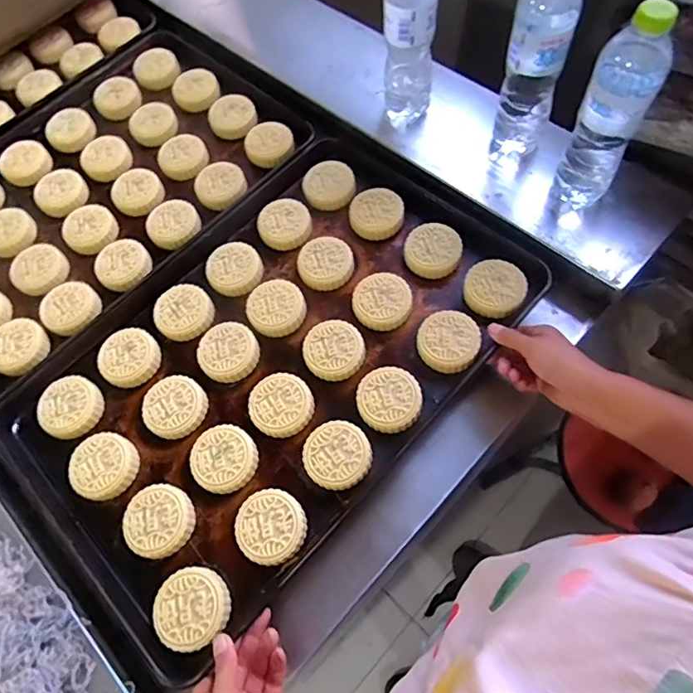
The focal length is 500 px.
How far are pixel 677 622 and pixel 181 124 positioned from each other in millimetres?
854

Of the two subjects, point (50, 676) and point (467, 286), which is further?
point (467, 286)

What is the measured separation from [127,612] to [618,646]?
459mm

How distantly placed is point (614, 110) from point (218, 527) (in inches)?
23.20

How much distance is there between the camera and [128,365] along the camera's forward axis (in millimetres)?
617

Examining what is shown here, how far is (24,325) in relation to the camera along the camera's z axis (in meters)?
0.65

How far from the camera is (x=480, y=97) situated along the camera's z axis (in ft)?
2.55

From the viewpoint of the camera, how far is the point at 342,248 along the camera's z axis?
658mm

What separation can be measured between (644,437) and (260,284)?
1.505 ft

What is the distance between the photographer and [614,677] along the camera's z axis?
0.801 ft

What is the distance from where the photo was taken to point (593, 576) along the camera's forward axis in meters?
0.29

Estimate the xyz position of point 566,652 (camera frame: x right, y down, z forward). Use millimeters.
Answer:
(118, 163, 269)

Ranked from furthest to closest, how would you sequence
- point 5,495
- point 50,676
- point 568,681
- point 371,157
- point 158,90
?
point 158,90, point 371,157, point 5,495, point 50,676, point 568,681

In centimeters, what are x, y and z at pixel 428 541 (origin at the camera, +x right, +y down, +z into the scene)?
(21.9, 52.2, 134.9)

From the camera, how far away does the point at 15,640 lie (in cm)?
46.6

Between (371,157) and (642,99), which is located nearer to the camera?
(642,99)

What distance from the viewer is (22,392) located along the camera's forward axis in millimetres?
628

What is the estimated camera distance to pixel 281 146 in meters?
0.75

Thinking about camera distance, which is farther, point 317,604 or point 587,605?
point 317,604

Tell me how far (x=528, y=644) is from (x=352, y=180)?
1.944ft

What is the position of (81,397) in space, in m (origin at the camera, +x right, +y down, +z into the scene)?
(-0.318, 0.061, 0.607)

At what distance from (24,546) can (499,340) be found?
0.55m

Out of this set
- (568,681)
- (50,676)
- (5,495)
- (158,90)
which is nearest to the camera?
(568,681)
